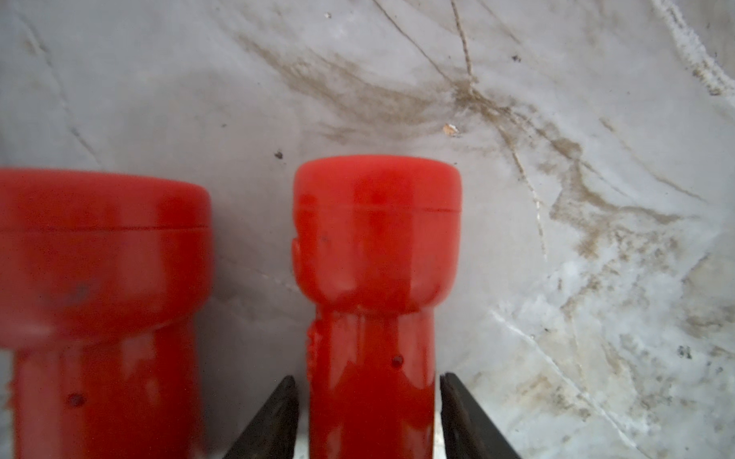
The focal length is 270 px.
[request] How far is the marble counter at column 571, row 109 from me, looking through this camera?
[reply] approx. 11.0 centimetres
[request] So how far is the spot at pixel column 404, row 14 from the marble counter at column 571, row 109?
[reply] approx. 7.5 centimetres
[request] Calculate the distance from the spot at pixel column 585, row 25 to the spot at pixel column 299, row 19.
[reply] approx. 11.4 centimetres
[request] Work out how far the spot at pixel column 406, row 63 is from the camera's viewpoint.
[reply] approx. 10.2 centimetres
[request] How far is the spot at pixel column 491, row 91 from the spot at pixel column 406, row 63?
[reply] approx. 3.5 centimetres
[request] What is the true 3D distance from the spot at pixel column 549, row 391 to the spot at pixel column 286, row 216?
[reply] approx. 12.2 centimetres
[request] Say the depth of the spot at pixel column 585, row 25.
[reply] approx. 11.1 centimetres
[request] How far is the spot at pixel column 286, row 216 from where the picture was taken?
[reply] approx. 9.7 centimetres
